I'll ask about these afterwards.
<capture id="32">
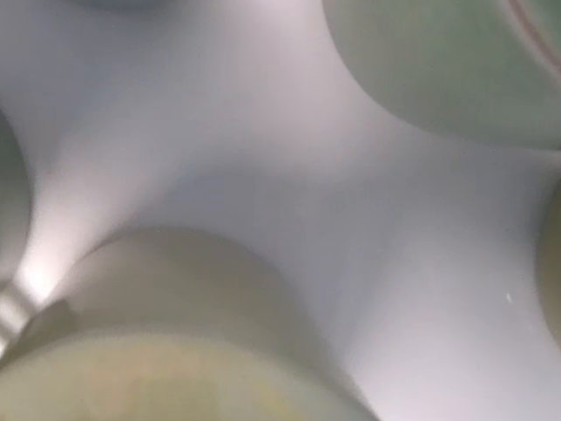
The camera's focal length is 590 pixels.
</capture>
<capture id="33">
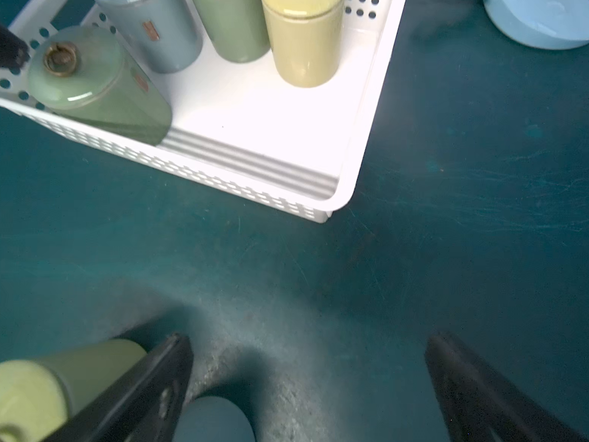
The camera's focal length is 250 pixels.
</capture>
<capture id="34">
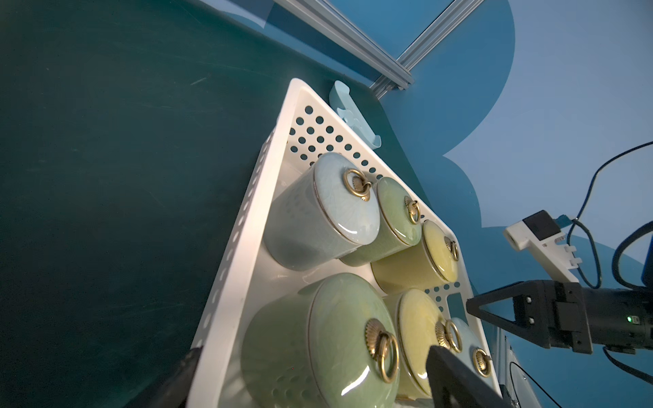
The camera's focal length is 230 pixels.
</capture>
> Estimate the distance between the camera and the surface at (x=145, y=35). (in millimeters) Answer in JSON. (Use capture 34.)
{"value_mm": 213}
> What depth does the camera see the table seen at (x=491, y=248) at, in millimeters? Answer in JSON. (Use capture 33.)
{"value_mm": 241}
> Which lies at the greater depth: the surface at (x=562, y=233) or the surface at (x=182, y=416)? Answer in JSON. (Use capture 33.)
{"value": "surface at (x=562, y=233)"}
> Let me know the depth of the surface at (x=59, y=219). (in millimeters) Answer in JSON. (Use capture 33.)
{"value_mm": 276}
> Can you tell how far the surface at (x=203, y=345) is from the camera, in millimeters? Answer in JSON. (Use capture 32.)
{"value_mm": 70}
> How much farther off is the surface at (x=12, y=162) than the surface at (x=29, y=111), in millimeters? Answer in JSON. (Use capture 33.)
{"value_mm": 90}
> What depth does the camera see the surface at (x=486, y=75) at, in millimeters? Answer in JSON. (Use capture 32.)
{"value_mm": 101}
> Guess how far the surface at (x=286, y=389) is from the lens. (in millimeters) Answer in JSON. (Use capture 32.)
{"value_mm": 71}
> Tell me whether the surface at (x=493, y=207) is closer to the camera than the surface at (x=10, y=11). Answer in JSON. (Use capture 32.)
{"value": false}
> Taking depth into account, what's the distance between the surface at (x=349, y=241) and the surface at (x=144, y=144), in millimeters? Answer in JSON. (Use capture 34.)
{"value_mm": 171}
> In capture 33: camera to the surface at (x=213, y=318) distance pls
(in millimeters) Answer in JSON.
{"value_mm": 242}
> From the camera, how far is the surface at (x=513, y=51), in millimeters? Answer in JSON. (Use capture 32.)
{"value_mm": 88}
